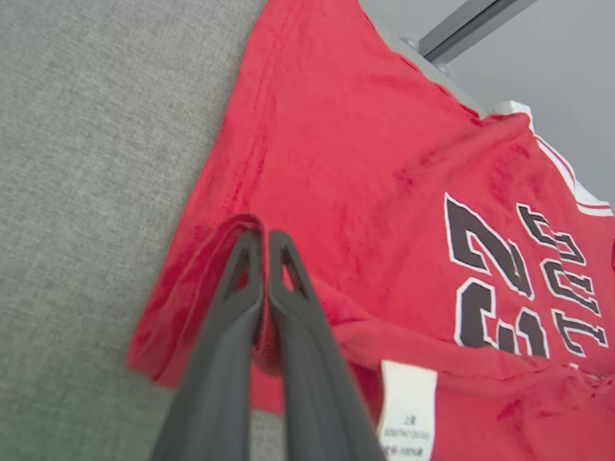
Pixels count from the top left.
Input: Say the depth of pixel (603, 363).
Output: roughly 257mm
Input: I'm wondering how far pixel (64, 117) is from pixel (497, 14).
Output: roughly 602mm
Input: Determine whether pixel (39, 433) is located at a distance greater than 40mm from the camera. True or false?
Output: true
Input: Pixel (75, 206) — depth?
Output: roughly 108mm
